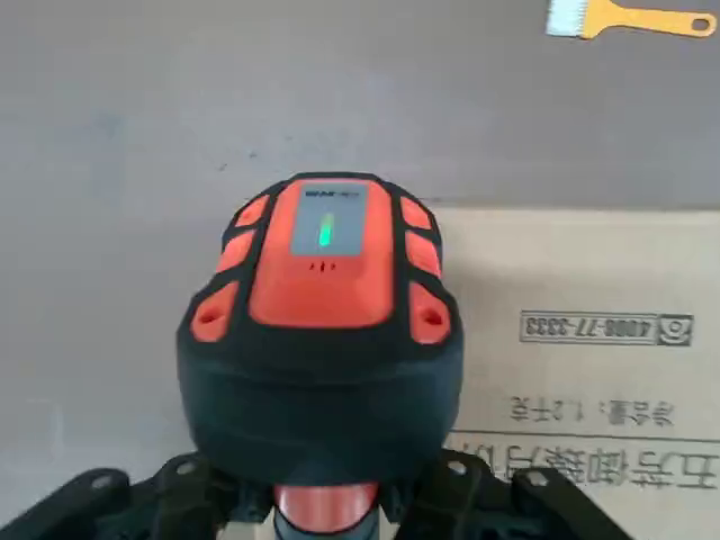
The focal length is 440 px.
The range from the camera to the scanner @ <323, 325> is 3.3 in.
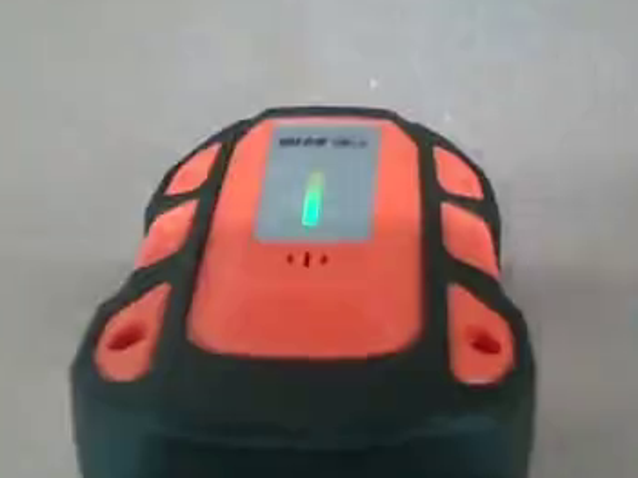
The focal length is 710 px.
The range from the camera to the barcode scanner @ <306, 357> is 3.3 in.
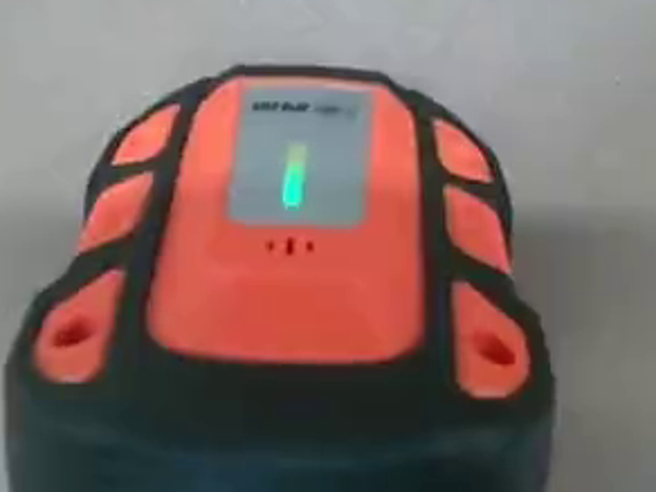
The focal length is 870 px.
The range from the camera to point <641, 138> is 7.0 in.
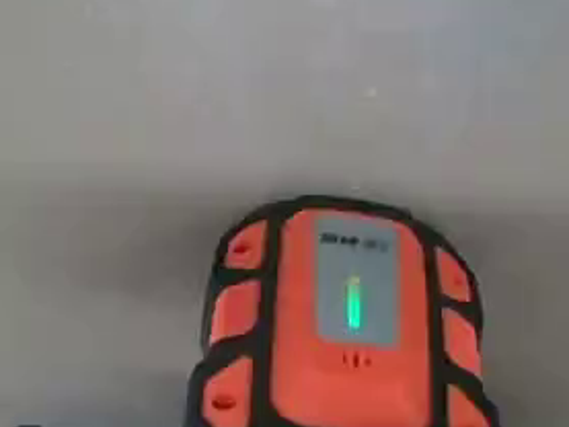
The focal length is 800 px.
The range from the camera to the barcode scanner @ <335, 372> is 6.5 in.
